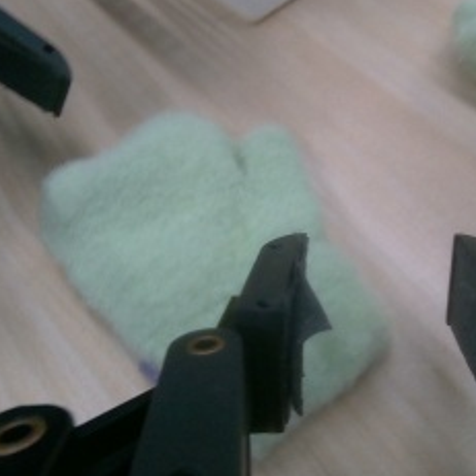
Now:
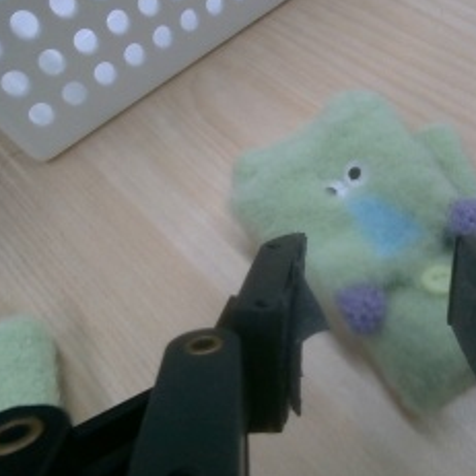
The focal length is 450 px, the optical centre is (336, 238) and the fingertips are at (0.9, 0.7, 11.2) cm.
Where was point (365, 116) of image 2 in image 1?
out of view
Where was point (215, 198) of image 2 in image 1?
[421, 52]
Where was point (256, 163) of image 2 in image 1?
out of view
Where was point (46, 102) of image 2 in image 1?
out of view
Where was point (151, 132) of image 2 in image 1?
[349, 0]
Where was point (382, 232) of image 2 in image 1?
out of view
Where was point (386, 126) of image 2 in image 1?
out of view
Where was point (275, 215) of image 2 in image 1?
out of view
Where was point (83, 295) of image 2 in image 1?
[307, 128]
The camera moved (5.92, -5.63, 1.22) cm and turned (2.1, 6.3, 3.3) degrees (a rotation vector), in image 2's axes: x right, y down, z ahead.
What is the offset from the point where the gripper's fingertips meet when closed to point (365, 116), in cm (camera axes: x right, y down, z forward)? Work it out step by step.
Match in image 1: out of view, so can't triangulate
Depth ≈ 16.2 cm
Right of the camera = (x − centre x) × depth ÷ focal length = (365 − 336) × 16.2 ÷ 450 = 1.0 cm
Down from the camera = (y − centre y) × depth ÷ focal length = (116 − 238) × 16.2 ÷ 450 = -4.4 cm
Offset = (right, down, depth) − fingertips = (1.0, -4.4, 16.2) − (0.9, 0.7, 11.2) = (0.1, -5.1, 5.0) cm
Between the fingers? no
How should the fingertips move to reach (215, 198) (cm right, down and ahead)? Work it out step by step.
Match in image 1: (421, 52)
Lens distortion: small
Corrected for the turn = (421, 52) rotated by (-2.1, -6.3, -3.3) degrees = (360, 70)
Parallax in x = 360 − 215 = 145 px
Pixels from centre = 360 − 336 = 24 px
Depth = (focal length × move right − pixels from centre × move ahead) ÷ parallax = (450 × 5.92 − 24 × 1.22) ÷ 145 = (2664 − 29.28) ÷ 145 = 2634.72 ÷ 145 = 18.2 cm
Right of the camera = (x − centre x) × depth ÷ focal length = (215 − 336) × 18.2 ÷ 450 = -4.9 cm
Down from the camera = (y − centre y) × depth ÷ focal length = (198 − 238) × 18.2 ÷ 450 = -1.6 cm
Offset = (right, down, depth) − fingertips = (-4.9, -1.6, 18.2) − (0.9, 0.7, 11.2) = (-5.8, -2.3, 7.0) cm
Between the fingers? no
